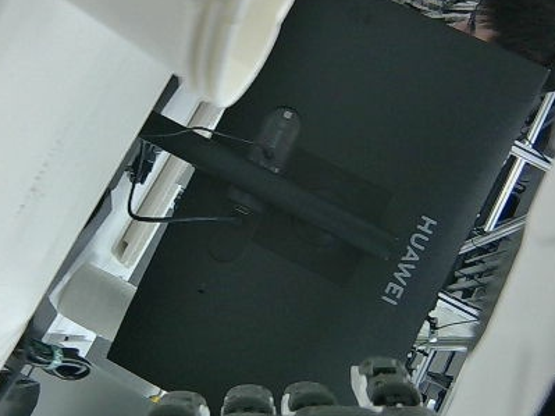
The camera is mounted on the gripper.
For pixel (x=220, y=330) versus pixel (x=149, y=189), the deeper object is pixel (x=149, y=189).
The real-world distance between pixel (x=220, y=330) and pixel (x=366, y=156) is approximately 26.0 cm.
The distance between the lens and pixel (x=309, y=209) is 66.4 cm.
